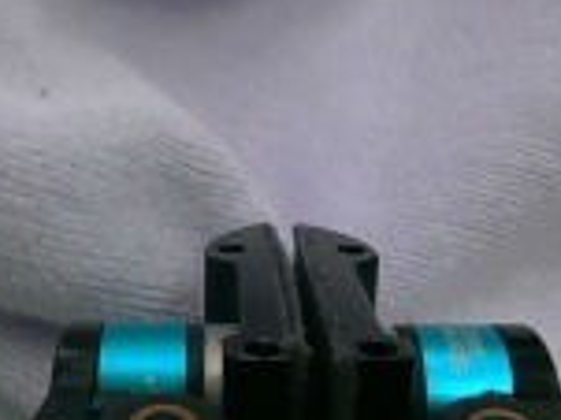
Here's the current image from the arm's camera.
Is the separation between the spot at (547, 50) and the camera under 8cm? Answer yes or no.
No
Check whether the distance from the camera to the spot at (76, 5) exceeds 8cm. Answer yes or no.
Yes
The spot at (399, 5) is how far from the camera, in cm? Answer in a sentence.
From where the picture was taken, the spot at (399, 5) is about 16.9cm away.
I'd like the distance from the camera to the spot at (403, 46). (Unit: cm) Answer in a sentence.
The spot at (403, 46) lies at roughly 16.4cm from the camera.
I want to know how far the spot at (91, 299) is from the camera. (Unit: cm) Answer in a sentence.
In this image, the depth of the spot at (91, 299) is roughly 10.4cm.
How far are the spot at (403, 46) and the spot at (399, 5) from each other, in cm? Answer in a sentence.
Measured in 3D, the distance from the spot at (403, 46) to the spot at (399, 5) is 1.0cm.
